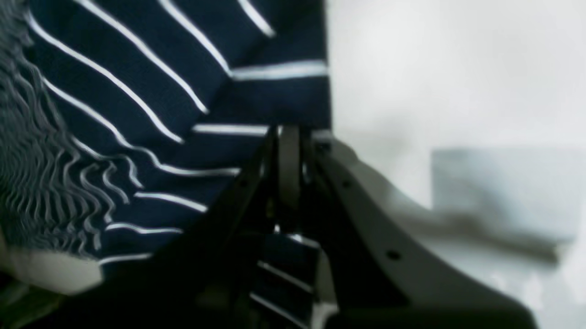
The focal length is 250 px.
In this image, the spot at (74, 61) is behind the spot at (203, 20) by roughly 4.5 centimeters.
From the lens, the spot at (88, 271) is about 23.0 centimeters away.
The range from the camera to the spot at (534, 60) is 7.2 centimeters.
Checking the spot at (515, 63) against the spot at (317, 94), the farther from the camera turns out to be the spot at (317, 94).
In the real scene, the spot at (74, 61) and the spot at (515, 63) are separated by 23.5 centimeters, point to point.
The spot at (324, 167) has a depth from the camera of 8.8 centimeters.
